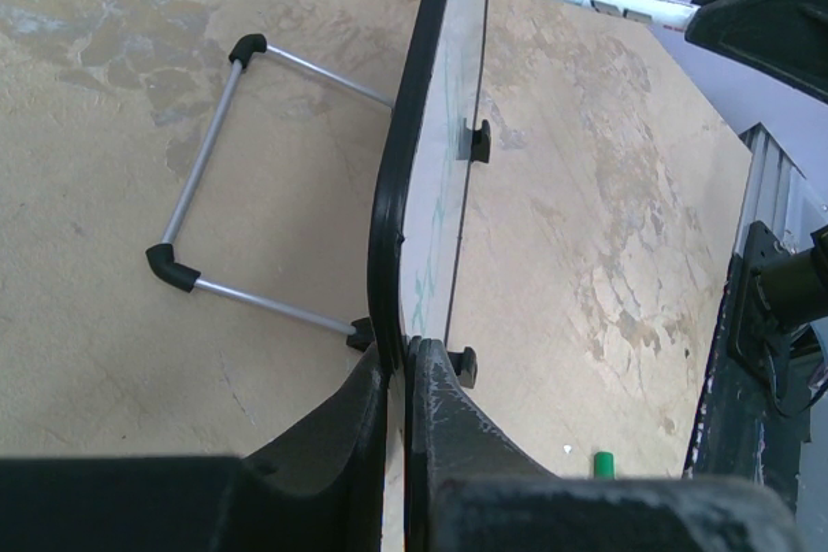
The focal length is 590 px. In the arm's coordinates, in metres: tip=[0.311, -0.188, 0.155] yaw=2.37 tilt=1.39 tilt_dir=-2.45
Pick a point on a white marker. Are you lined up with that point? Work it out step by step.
White marker: pixel (635, 6)
Where the gripper would land if lowered straight down: (249, 454)
Offset right in the image: about 0.068 m
Offset up in the image: about 0.137 m
Image right, in the arm's axes = (cos(yaw), sin(yaw)) = (cos(2.37), sin(2.37)) = (-0.717, 0.697)
Image up, in the arm's axes = (-sin(yaw), cos(yaw)) = (-0.697, -0.717)
Move = offset right * image right + offset up * image up = 0.068 * (-0.717, 0.697) + 0.137 * (-0.697, -0.717) = (-0.144, -0.051) m
New position = tip + move = (0.311, -0.188) + (-0.144, -0.051) = (0.167, -0.239) m
Length of the move = sqrt((-0.144)^2 + (-0.051)^2) = 0.153 m
Lined up (within 0.02 m)? 0.153 >= 0.02, so no
